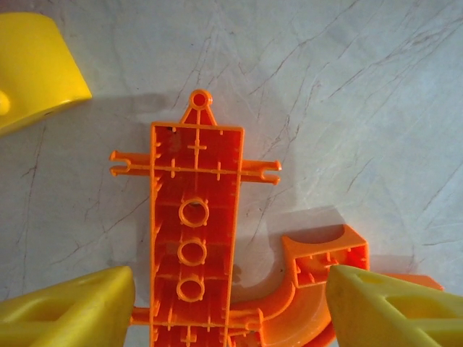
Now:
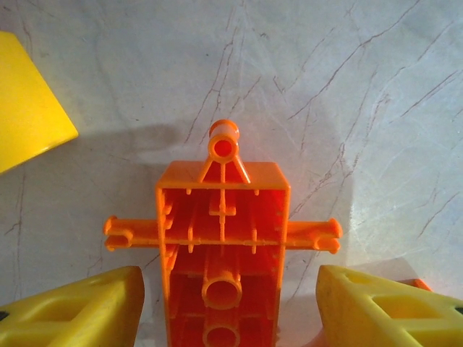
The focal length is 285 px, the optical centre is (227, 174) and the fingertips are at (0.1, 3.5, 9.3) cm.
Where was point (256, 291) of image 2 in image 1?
[220, 221]
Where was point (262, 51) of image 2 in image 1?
[231, 44]
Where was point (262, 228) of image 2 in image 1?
[224, 162]
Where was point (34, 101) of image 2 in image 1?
[63, 65]
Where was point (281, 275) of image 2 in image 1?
[237, 197]
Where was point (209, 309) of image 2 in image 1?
[183, 226]
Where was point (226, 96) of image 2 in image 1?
[204, 75]
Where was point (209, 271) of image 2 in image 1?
[185, 197]
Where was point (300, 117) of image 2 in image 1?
[257, 94]
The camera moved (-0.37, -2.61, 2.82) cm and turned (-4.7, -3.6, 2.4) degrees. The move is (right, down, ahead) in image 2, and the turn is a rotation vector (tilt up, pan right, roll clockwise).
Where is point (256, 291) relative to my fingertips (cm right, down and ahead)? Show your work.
Match in image 1: (220, 221)
Lens distortion: small
Without the rotation = (220, 221) rotated by (4.7, 3.6, -2.4) degrees = (239, 197)
Disparity in y = 197 - 291 = -94 px
Pixels from centre = 197 - 174 = 23 px
Depth = (focal length * move down - pixels from centre * move ahead) / disparity = (285 * (-2.61) - 23 * 2.82) / (-94) = (-743.85 - 64.86) / (-94) = -808.71 / (-94) = 8.6 cm
Right of the camera = (x - centre x) * depth / focal length = (256 - 227) * 8.6 / 285 = 0.9 cm
Down from the camera = (y - centre y) * depth / focal length = (291 - 174) * 8.6 / 285 = 3.5 cm
From the fingertips = (right, down, depth) - fingertips = (0.9, 3.5, 8.6) - (0.1, 3.5, 9.3) = (0.8, 0.0, -0.7) cm
Between the fingers? yes
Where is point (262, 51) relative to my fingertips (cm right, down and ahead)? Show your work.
Match in image 1: (231, 44)
Lens distortion: small
Without the rotation = (231, 44) rotated by (4.7, 3.6, -2.4) degrees = (243, 14)
Disparity in y = 14 - 51 = -37 px
Pixels from centre = 14 - 174 = -160 px
Depth = (focal length * move down - pixels from centre * move ahead) / disparity = (285 * (-2.61) - (-160) * 2.82) / (-37) = (-743.85 - (-451.2)) / (-37) = -292.65 / (-37) = 7.9 cm
Right of the camera = (x - centre x) * depth / focal length = (262 - 227) * 7.9 / 285 = 1.0 cm
Down from the camera = (y - centre y) * depth / focal length = (51 - 174) * 7.9 / 285 = -3.4 cm
From the fingertips = (right, down, depth) - fingertips = (1.0, -3.4, 7.9) - (0.1, 3.5, 9.3) = (0.9, -6.9, -1.4) cm
Between the fingers? no
